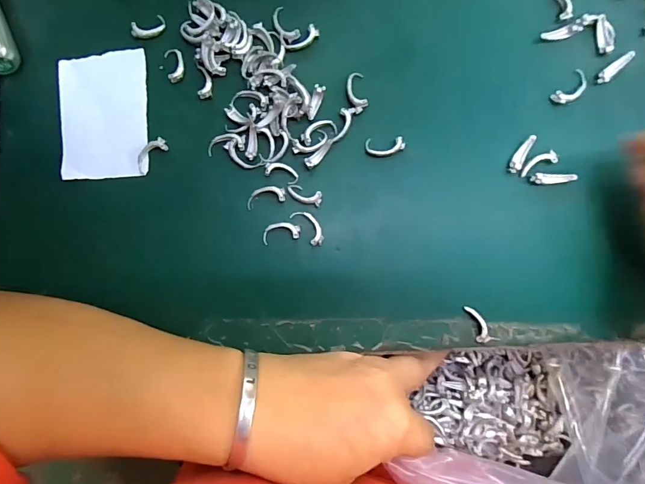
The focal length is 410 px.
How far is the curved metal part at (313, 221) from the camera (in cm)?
23.2
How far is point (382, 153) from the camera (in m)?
0.23
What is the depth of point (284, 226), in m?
0.23
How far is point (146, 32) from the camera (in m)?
0.24
